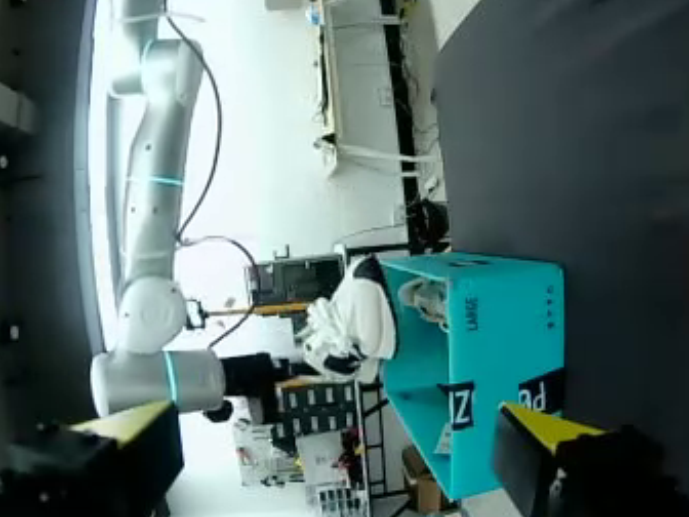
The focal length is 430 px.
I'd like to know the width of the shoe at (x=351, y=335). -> Roughly 11.2 centimetres.
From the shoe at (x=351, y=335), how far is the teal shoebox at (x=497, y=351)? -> Roughly 18.6 centimetres.
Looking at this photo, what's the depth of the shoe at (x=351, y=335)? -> Roughly 55.0 centimetres.
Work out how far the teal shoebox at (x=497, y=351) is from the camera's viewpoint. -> Roughly 46.0 centimetres.
